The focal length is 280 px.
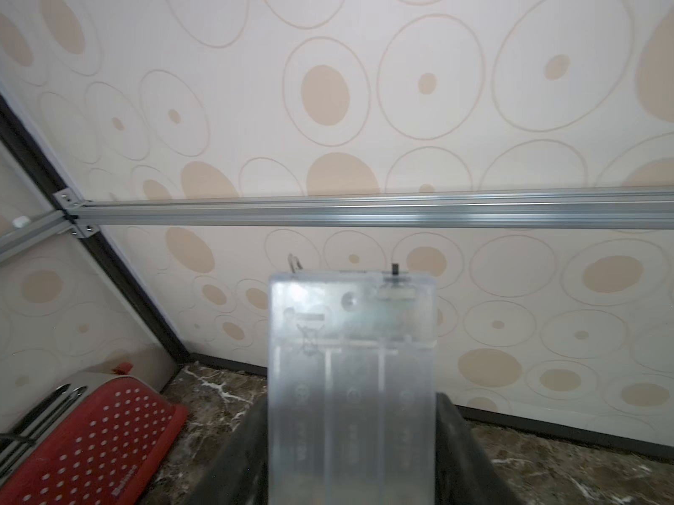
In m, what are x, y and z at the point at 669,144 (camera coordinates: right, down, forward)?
(0.309, -0.094, 0.246)

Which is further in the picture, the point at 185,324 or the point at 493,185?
the point at 185,324

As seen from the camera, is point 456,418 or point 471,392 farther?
point 471,392

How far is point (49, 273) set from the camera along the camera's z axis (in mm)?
566

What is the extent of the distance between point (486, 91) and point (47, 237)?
2.485ft

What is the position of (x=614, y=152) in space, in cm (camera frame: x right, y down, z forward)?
(27.3, -9.2, 26.2)

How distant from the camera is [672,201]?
9.79 inches

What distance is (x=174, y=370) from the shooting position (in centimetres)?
82.9

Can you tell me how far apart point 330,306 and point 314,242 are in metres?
0.386

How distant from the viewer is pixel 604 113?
248 millimetres

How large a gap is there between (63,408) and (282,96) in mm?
596

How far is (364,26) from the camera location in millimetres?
270

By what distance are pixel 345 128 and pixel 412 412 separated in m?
0.312

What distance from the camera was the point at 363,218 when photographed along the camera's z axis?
36.5 centimetres

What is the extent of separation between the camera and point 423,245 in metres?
0.398

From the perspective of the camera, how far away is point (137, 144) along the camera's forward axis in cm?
44.7

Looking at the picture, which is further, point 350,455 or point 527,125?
point 527,125

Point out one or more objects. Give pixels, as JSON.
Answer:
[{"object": "clear battery box", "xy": [350, 371]}]
